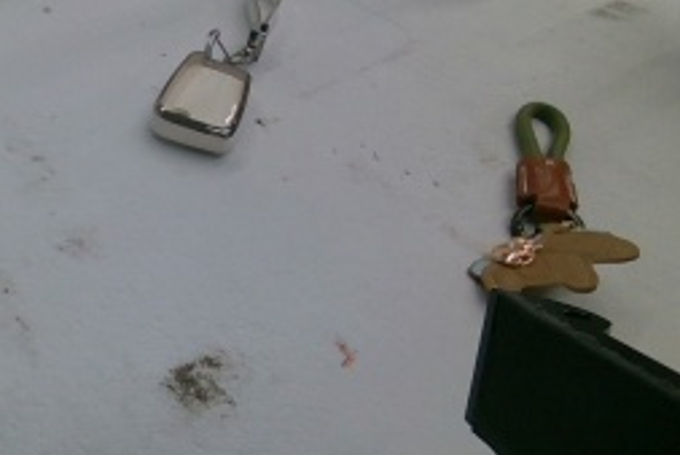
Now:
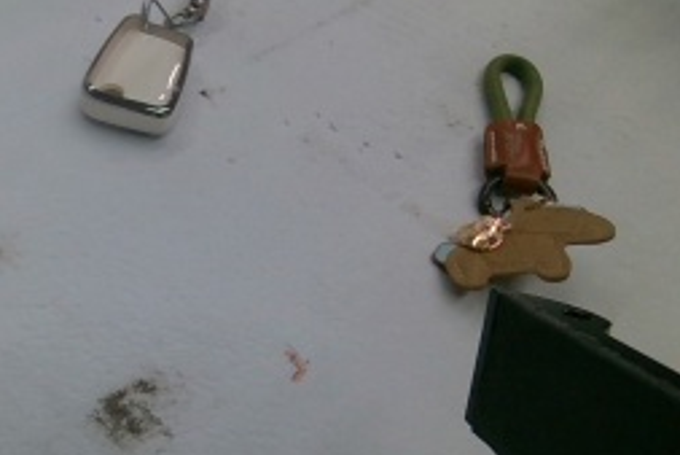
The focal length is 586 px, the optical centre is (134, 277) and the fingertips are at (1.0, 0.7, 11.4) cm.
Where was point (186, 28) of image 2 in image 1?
[244, 65]
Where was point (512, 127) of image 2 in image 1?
[542, 164]
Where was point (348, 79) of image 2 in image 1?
[389, 117]
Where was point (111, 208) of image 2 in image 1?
[178, 213]
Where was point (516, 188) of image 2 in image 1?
[546, 216]
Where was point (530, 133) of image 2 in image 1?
[559, 169]
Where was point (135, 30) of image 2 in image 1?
[200, 65]
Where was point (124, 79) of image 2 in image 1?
[190, 104]
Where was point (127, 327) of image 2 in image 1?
[194, 312]
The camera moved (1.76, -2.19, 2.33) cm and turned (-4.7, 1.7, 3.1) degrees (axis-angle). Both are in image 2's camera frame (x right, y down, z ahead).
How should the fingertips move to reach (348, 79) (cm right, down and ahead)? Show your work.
Same point in image 1: (389, 117)
Lens distortion: small
Corrected for the turn = (389, 117) rotated by (4.7, -1.7, -3.1) degrees = (365, 53)
Disparity in y = 53 − 79 = -26 px
Pixels from centre = 53 − 277 = -224 px
Depth = (focal length × move down − pixels from centre × move ahead) / disparity = (586 × (-2.19) − (-224) × 2.33) / (-26) = (-1283.34 − (-521.92)) / (-26) = -761.42 / (-26) = 29.3 cm
Right of the camera = (x − centre x) × depth / focal length = (348 − 134) × 29.3 / 586 = 10.7 cm
Down from the camera = (y − centre y) × depth / focal length = (79 − 277) × 29.3 / 586 = -9.9 cm
Offset = (right, down, depth) − fingertips = (10.7, -9.9, 29.3) − (1.0, 0.7, 11.4) = (9.7, -10.6, 17.9) cm
Between the fingers? no
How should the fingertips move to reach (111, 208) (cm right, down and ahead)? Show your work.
Same point in image 1: (178, 213)
Lens distortion: small
Corrected for the turn = (178, 213) rotated by (4.7, -1.7, -3.1) degrees = (156, 162)
Disparity in y = 162 − 208 = -46 px
Pixels from centre = 162 − 277 = -115 px
Depth = (focal length × move down − pixels from centre × move ahead) / disparity = (586 × (-2.19) − (-115) × 2.33) / (-46) = (-1283.34 − (-267.95)) / (-46) = -1015.39 / (-46) = 22.1 cm
Right of the camera = (x − centre x) × depth / focal length = (111 − 134) × 22.1 / 586 = -0.9 cm
Down from the camera = (y − centre y) × depth / focal length = (208 − 277) × 22.1 / 586 = -2.6 cm
Offset = (right, down, depth) − fingertips = (-0.9, -2.6, 22.1) − (1.0, 0.7, 11.4) = (-1.9, -3.3, 10.7) cm
Between the fingers? no
